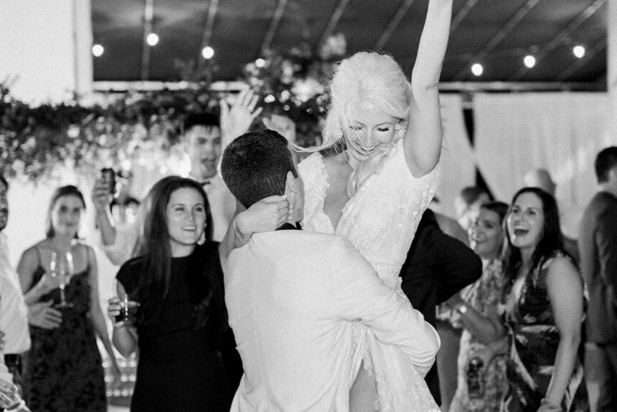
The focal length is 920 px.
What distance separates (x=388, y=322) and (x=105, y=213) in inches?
130

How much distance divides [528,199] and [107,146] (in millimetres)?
2571

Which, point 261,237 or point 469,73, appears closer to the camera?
point 261,237

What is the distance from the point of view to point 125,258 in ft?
17.9

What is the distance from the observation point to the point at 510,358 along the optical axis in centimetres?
380

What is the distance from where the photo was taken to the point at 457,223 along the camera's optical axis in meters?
5.04

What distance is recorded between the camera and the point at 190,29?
9509mm

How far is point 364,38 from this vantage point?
393 inches

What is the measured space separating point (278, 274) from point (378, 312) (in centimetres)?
25

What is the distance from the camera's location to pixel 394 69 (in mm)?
2424

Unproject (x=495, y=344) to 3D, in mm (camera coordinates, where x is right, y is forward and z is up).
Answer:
(886, 4362, -656)

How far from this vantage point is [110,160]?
557cm

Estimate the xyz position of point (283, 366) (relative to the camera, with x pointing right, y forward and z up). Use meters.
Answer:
(-0.06, 2.17, -0.38)

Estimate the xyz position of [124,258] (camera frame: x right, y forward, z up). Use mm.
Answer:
(-1084, 5432, -312)

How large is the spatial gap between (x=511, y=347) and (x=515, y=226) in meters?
0.51

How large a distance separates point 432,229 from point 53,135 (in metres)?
2.93

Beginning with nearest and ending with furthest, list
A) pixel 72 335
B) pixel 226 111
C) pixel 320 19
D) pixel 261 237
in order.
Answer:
pixel 261 237 < pixel 226 111 < pixel 72 335 < pixel 320 19

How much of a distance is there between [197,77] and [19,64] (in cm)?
150

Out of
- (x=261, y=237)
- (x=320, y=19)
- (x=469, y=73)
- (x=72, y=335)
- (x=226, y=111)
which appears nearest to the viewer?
(x=261, y=237)

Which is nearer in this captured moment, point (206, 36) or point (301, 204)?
point (301, 204)

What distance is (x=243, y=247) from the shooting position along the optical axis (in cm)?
229

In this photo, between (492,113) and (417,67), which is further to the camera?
(492,113)

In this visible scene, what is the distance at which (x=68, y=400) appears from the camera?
4.73m
